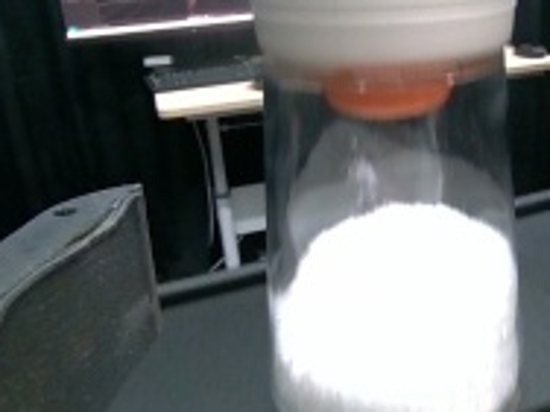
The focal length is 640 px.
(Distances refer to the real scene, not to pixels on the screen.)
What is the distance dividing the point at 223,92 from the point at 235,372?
1459mm

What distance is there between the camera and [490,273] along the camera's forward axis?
138mm

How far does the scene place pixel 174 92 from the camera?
1.651 meters

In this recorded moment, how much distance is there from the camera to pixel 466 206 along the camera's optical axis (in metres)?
0.131

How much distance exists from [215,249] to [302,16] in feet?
7.166

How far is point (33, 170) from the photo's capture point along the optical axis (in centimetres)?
208.0

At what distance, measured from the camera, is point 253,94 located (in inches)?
62.24

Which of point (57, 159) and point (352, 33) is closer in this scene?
point (352, 33)

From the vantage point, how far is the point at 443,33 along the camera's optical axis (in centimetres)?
11.3

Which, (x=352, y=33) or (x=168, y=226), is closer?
(x=352, y=33)

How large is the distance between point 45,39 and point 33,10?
0.281 ft

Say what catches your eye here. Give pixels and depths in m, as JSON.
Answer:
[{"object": "jar", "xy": [390, 246], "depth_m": 0.131}]

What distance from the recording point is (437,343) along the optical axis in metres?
0.136

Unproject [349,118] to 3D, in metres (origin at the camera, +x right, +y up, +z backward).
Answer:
(0.015, 0.017, -0.124)

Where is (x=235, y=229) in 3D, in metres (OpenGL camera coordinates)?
(-0.112, -0.070, -2.035)

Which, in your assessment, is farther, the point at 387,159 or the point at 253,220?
the point at 253,220

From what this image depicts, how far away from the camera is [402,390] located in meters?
0.138

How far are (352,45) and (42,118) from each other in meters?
2.060
